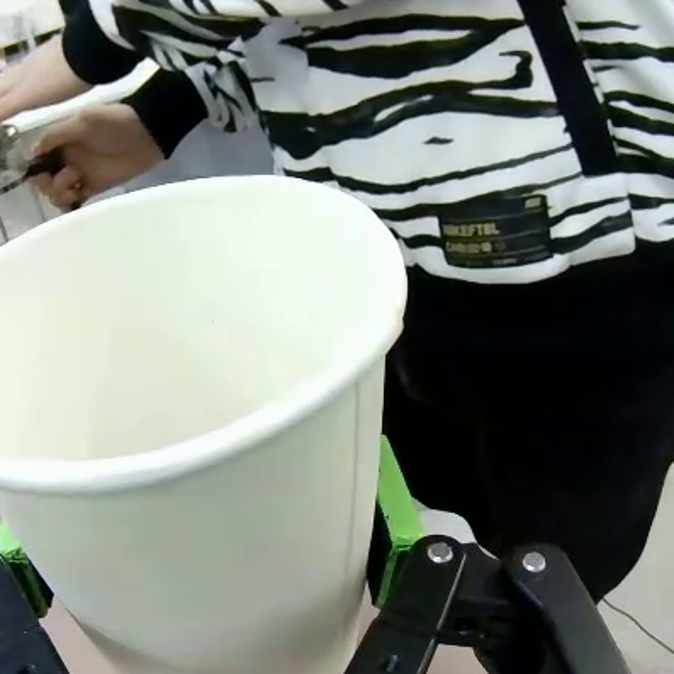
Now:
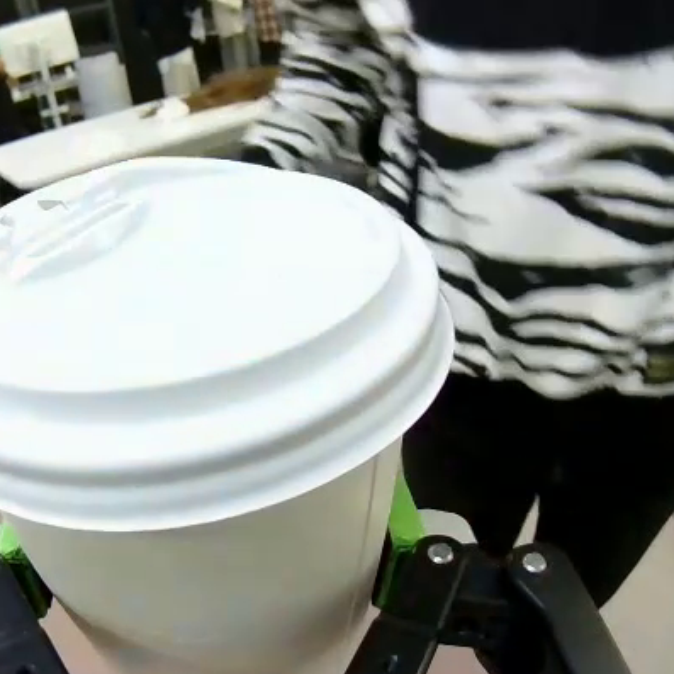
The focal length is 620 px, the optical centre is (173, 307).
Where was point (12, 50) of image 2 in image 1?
out of view
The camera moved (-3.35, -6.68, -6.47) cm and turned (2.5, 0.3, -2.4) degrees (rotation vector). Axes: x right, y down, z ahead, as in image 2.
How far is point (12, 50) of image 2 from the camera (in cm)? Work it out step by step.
Match in image 1: out of view, so can't triangulate
Depth by eye ≈ 450.0 cm
